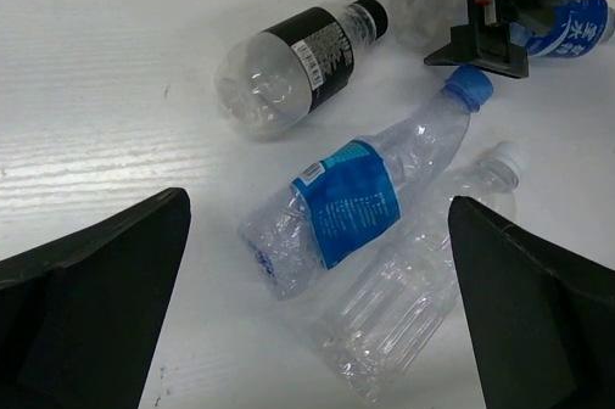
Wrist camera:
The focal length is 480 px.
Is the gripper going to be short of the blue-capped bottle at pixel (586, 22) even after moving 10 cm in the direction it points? yep
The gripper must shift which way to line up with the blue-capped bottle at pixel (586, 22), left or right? Right, no doubt.
